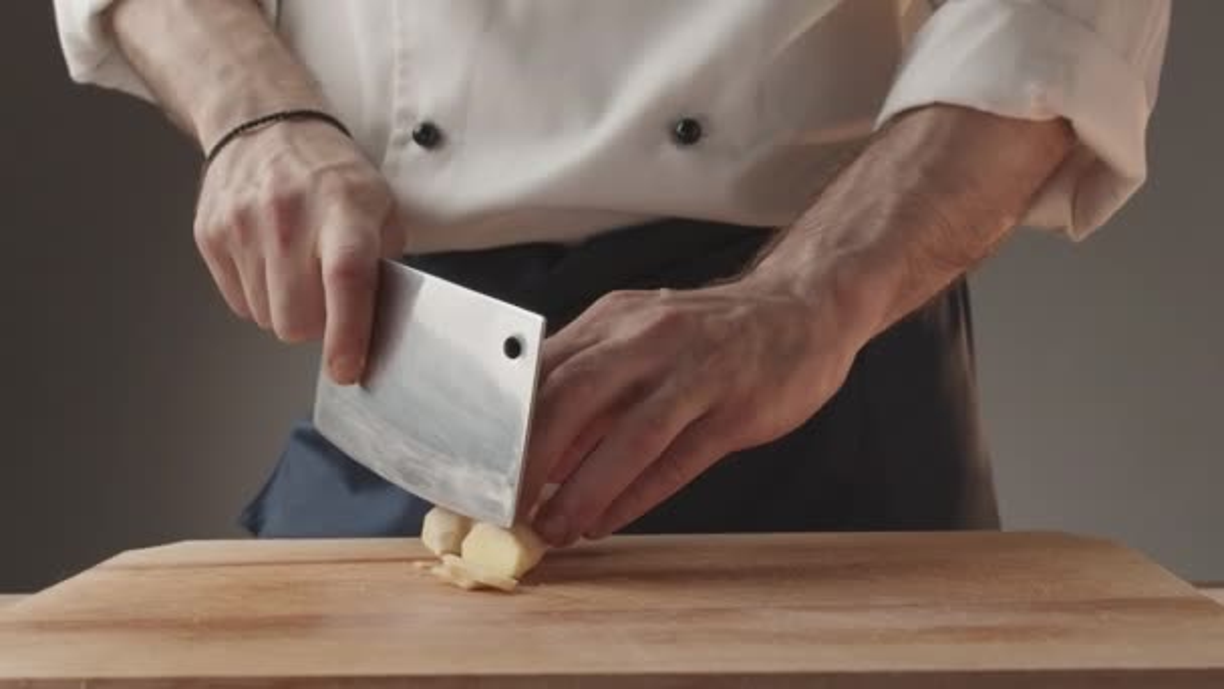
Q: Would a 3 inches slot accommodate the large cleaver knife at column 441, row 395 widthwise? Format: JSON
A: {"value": false}
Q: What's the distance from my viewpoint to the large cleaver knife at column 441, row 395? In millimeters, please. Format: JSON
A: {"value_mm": 1301}
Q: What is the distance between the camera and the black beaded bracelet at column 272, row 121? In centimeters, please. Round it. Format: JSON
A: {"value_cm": 139}
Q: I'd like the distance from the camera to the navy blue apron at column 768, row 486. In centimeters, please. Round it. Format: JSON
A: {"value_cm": 144}
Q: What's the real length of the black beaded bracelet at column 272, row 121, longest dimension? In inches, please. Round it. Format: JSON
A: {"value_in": 3}
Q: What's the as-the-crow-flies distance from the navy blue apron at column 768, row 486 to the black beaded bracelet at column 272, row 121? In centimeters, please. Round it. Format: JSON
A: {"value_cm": 31}
